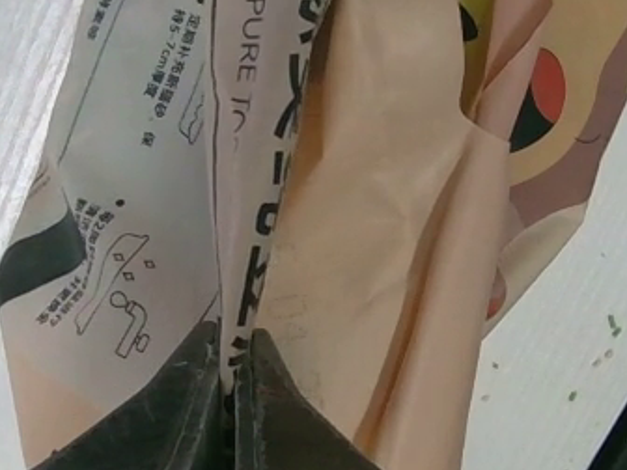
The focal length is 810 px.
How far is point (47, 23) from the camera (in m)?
0.249
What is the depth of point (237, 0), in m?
0.110
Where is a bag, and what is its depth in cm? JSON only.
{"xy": [333, 122], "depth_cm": 13.3}
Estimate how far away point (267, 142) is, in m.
0.109
